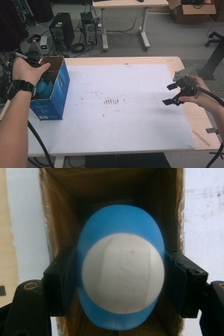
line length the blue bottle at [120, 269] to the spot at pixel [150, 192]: 12 cm
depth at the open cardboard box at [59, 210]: 13 cm
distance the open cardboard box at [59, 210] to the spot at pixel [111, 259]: 9 cm
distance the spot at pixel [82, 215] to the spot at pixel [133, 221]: 18 cm
